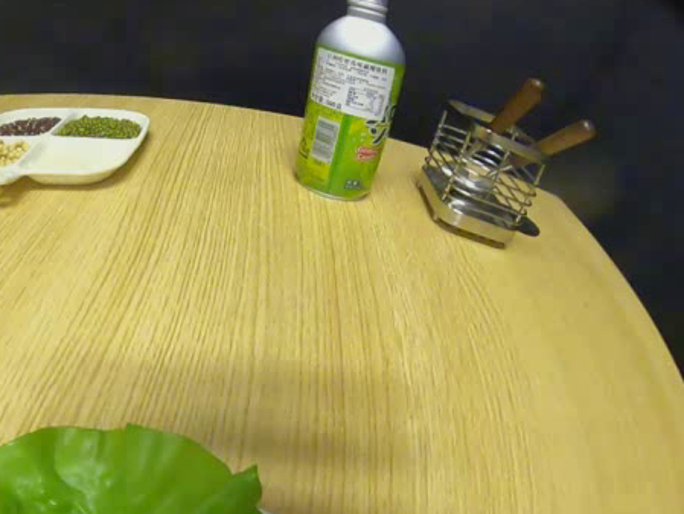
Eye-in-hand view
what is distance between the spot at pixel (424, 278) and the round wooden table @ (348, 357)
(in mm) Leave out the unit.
108
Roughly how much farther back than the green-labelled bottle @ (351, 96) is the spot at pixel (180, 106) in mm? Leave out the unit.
164
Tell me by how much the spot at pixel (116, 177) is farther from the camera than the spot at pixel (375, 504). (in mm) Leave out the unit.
164
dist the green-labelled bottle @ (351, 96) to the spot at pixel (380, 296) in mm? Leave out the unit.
156
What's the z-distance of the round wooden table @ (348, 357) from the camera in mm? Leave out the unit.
250
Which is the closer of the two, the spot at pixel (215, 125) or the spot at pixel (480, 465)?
spot at pixel (480, 465)
